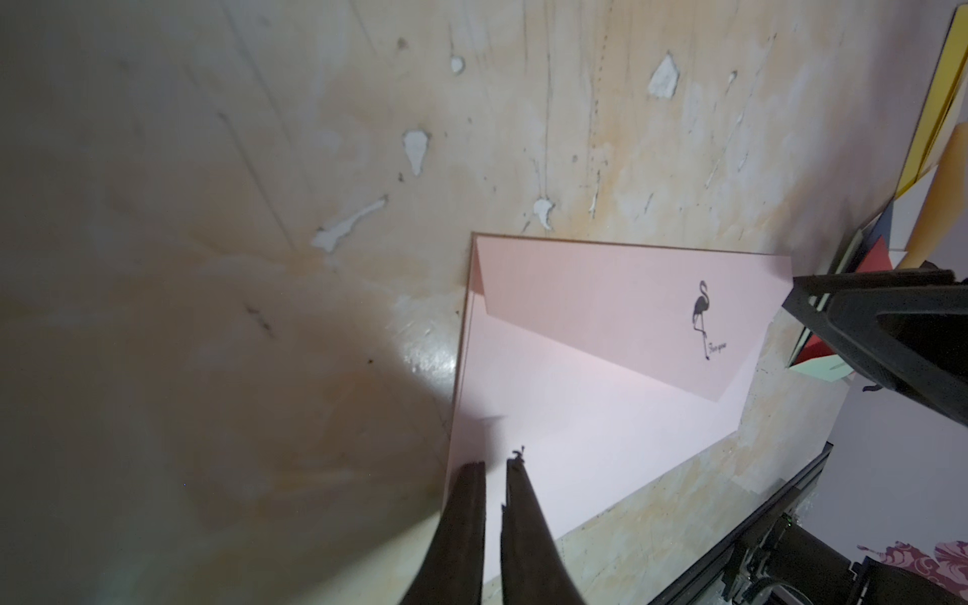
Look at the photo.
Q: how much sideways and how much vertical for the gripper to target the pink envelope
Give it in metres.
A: Shift it 0.044 metres right and 0.020 metres up.
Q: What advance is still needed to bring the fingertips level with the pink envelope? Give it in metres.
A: About 0.036 metres, forward only.
